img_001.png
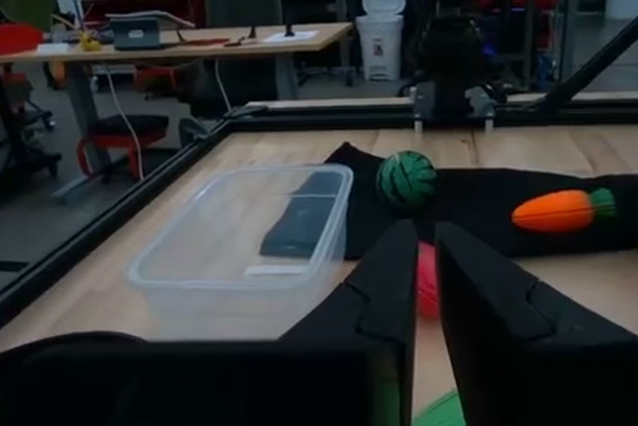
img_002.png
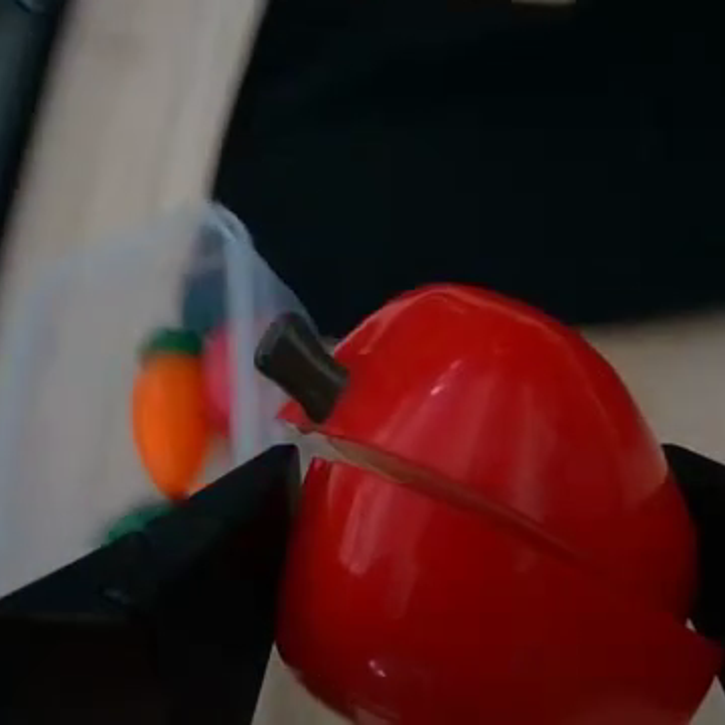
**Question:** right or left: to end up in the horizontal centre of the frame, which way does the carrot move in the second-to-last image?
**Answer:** left

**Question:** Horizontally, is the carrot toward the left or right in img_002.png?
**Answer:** left

